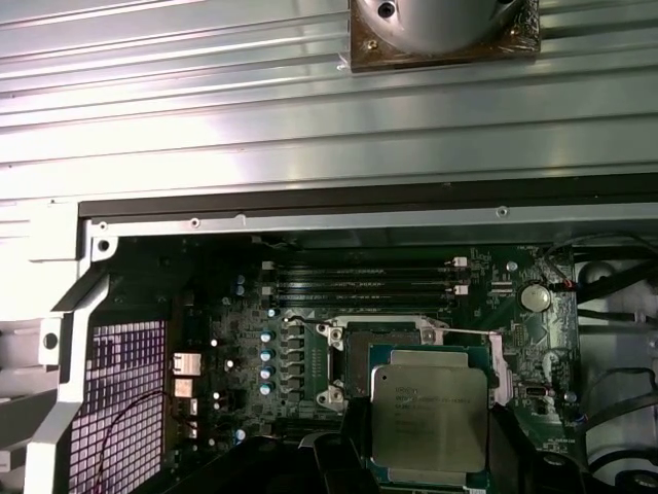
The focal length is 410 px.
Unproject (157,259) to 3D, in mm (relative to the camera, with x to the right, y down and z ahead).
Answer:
(-107, 3, 257)

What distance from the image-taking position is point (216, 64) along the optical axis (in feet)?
1.276

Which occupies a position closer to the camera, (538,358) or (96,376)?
(96,376)

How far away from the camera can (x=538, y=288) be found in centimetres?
29.5

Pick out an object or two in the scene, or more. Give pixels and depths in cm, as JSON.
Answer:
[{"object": "cpu", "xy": [427, 413], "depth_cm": 14.8}]

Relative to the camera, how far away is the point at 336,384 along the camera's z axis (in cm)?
31.6

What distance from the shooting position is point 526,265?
30.1cm

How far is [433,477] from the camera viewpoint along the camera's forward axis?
0.478 ft

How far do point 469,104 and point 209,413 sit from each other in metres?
0.332

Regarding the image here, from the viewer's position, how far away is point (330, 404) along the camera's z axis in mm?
317

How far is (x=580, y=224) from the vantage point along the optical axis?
17.1 centimetres

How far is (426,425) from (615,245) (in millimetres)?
244

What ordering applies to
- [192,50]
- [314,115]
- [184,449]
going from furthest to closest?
1. [192,50]
2. [314,115]
3. [184,449]

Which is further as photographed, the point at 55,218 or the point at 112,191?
the point at 112,191

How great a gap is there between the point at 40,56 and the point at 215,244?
334 millimetres

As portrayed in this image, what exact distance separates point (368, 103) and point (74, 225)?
0.831ft

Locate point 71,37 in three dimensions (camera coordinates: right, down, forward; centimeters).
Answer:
(-27.3, -23.2, 43.0)

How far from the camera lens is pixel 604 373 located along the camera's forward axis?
291 millimetres
